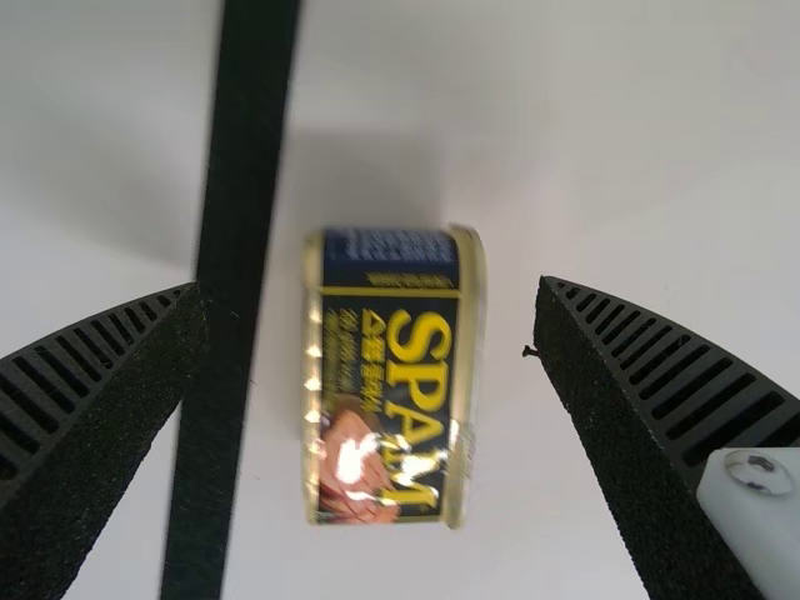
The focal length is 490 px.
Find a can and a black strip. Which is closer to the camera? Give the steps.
Can: pixel (395, 296), depth ~ 12.6 cm
Black strip: pixel (256, 43), depth ~ 15.6 cm
Comparison: 12.6 < 15.6
Answer: can
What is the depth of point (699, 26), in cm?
18.3
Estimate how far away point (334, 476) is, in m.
0.136
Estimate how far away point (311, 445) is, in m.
0.136
